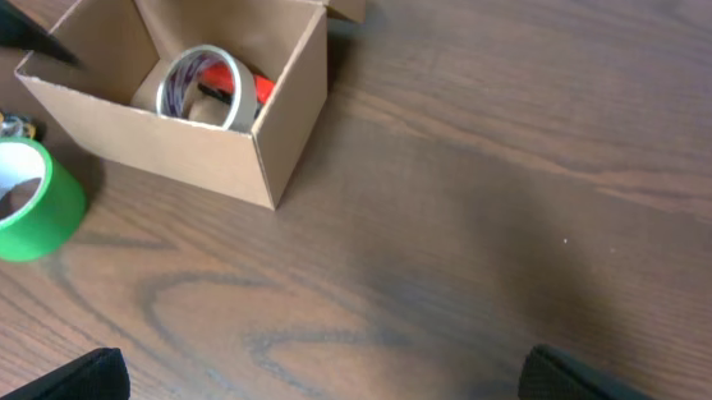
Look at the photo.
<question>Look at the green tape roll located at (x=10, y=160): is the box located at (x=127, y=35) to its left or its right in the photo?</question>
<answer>right</answer>
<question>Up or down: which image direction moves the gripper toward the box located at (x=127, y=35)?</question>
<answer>up</answer>
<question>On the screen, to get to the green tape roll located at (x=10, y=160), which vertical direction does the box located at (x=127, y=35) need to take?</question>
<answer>down</answer>
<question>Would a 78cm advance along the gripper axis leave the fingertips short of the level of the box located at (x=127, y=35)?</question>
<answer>no</answer>
